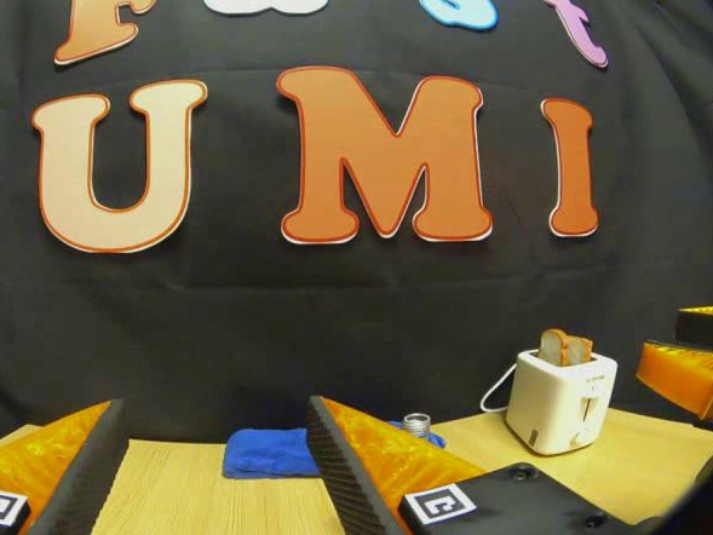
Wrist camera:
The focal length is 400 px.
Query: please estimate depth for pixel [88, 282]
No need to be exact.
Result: 50 centimetres.
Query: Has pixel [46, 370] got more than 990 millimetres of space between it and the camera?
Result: No.
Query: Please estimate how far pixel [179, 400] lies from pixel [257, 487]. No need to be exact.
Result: 22 centimetres.
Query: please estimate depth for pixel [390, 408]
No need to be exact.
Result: 67 centimetres.
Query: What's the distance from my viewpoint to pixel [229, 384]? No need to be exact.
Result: 58 centimetres.
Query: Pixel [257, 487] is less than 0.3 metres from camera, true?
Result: No.
